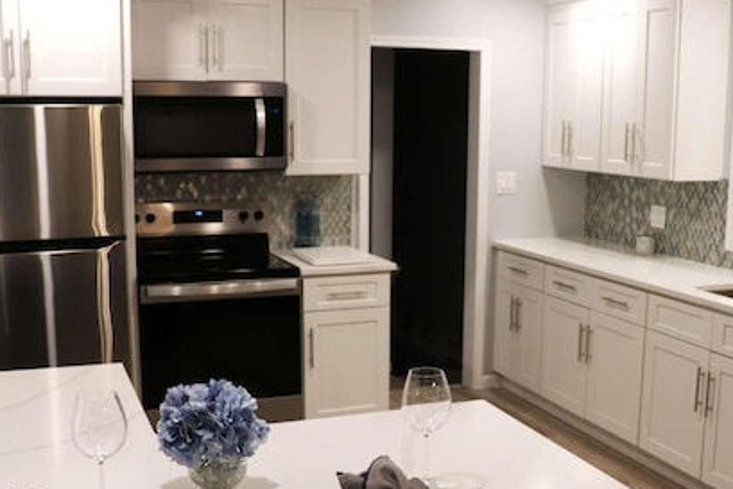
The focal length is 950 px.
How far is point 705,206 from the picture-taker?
15.2 feet

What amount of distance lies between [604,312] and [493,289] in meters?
1.10

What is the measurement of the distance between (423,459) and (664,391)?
2.45 m

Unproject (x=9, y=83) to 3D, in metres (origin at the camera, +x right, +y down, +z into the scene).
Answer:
(-1.46, -0.66, 4.04)

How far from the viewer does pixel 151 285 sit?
4.19 metres

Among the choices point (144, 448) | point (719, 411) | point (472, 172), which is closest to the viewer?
point (144, 448)

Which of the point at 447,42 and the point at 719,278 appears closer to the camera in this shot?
the point at 719,278

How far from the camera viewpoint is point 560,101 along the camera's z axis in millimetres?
5227

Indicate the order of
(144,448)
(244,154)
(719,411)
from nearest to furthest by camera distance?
(144,448)
(719,411)
(244,154)

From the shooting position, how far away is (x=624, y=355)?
429cm

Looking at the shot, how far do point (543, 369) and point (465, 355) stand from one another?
705mm

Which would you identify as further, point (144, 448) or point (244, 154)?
point (244, 154)

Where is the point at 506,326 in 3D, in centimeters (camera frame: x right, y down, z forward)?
(79, 47, 533)

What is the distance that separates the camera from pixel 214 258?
15.6 feet

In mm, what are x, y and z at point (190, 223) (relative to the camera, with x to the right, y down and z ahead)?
(-863, -104, 4748)

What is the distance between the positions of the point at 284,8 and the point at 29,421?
2.82 m

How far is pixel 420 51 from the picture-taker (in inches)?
211

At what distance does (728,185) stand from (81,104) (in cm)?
294

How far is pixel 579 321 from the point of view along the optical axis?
4614 mm

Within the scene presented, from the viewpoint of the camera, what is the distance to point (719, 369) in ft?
12.1

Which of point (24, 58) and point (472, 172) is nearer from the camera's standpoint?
point (24, 58)

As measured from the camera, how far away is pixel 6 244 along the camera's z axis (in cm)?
400

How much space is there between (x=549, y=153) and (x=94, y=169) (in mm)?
2561
